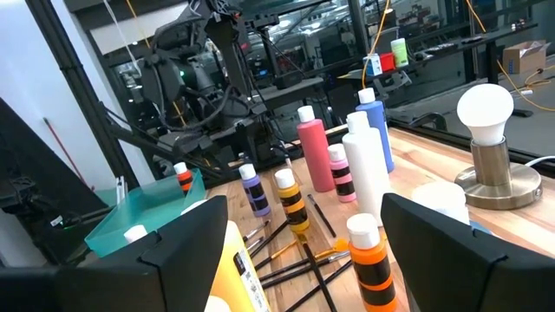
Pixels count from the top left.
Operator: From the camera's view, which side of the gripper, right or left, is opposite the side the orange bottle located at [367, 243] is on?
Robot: left
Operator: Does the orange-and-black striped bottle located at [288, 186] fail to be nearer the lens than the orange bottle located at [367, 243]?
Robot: yes
